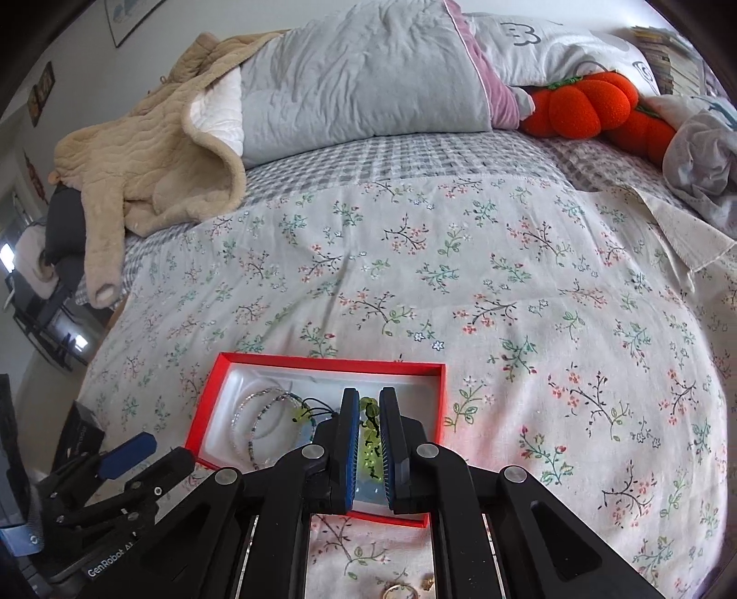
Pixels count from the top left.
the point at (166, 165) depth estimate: 23.8 inches
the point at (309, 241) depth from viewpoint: 14.0 inches
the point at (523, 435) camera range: 6.7 inches
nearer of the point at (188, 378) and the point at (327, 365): the point at (327, 365)
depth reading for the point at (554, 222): 10.8 inches
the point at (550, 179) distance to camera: 12.2 inches
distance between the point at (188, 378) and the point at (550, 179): 21.3 inches
